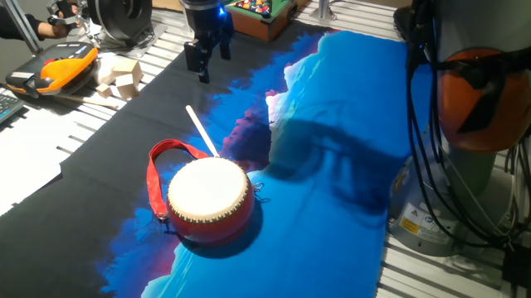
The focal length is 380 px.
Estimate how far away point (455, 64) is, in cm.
47.9
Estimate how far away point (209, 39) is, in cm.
74.9
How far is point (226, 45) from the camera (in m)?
0.827
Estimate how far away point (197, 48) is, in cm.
71.7
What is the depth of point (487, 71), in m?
0.457
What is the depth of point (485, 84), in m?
0.462
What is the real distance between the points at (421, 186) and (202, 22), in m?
0.498
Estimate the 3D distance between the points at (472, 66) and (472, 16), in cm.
5.8
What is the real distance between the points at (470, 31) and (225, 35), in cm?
47.6
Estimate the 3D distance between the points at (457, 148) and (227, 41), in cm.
50.6
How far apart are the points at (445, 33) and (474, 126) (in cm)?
12.4
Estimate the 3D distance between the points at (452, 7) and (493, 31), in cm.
5.4
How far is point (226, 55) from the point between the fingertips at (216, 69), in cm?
4.3
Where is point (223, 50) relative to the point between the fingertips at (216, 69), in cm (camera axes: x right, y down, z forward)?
1.5, -4.2, 1.1
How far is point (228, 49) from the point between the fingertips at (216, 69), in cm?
5.1
